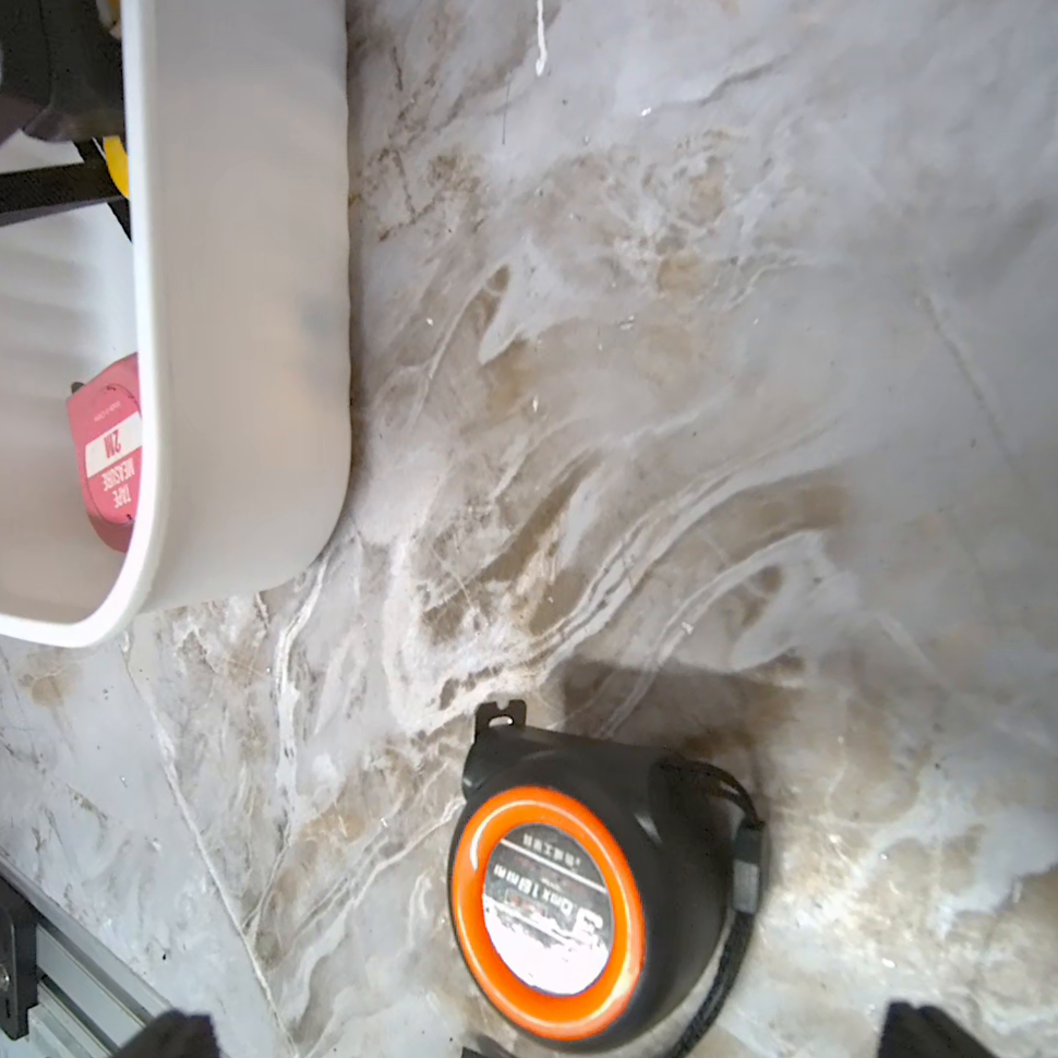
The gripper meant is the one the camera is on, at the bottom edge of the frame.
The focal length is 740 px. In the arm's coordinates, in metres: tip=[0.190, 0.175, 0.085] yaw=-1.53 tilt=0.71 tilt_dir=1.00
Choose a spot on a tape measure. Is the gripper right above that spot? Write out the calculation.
Tape measure: pixel (601, 879)
Going straight down, the gripper lands at: (711, 905)
Gap right in the image: about -0.016 m
Gap up in the image: about 0.005 m
Image right, in the arm's axes = (cos(yaw), sin(yaw)) = (cos(-1.53), sin(-1.53)) = (0.041, -0.999)
Image up, in the arm's axes = (-sin(yaw), cos(yaw)) = (0.999, 0.041)
Move = gap right * image right + gap up * image up = -0.016 * (0.041, -0.999) + 0.005 * (0.999, 0.041) = (0.004, 0.016) m
Target = tip + move = (0.190, 0.175) + (0.004, 0.016) = (0.194, 0.191) m
Length of the move = sqrt(0.004^2 + 0.016^2) = 0.016 m
Lined up (within 0.02 m)? 0.016 < 0.02, so yes
